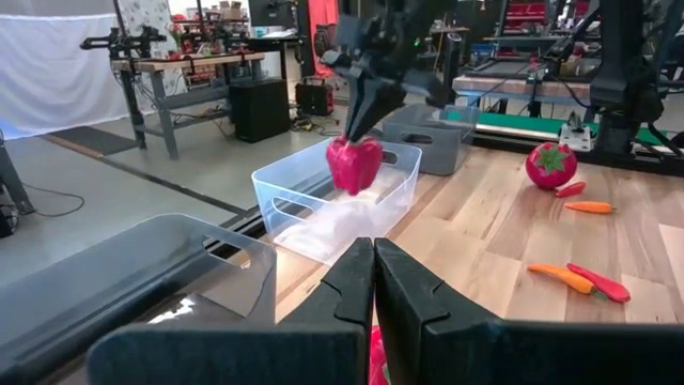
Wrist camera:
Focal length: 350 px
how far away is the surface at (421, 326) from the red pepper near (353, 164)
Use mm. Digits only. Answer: 370
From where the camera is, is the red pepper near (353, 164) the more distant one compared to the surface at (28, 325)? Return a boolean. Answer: true
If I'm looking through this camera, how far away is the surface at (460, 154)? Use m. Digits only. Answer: 0.584
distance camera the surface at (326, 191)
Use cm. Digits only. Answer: 49.9
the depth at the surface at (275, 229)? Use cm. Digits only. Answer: 37.5
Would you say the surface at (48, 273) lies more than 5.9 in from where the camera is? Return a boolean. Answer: true
